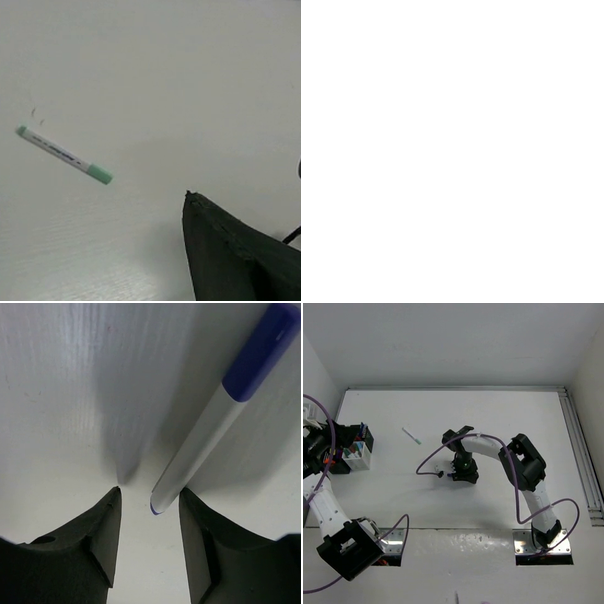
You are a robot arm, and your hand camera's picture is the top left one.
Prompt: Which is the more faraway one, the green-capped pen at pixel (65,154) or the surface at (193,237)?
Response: The green-capped pen at pixel (65,154)

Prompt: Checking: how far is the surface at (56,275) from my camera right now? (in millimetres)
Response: 425 mm

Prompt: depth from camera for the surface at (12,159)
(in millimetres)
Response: 467 mm

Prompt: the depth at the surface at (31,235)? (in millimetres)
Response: 433 mm

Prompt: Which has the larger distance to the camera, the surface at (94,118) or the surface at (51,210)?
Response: The surface at (94,118)

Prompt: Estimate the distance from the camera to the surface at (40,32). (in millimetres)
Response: 583 mm

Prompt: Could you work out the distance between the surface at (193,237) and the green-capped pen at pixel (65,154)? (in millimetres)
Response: 375 mm

